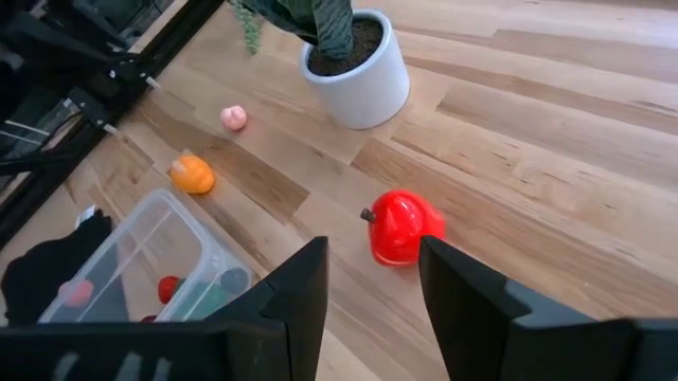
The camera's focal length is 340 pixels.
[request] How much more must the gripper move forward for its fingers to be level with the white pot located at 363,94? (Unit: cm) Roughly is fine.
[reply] Looks like 24 cm.
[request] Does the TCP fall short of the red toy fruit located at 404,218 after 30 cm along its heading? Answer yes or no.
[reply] no
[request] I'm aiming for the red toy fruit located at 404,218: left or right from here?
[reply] Right.
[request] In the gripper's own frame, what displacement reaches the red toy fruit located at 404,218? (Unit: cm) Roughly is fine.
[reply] Go 3 cm right, 5 cm down and 13 cm forward.
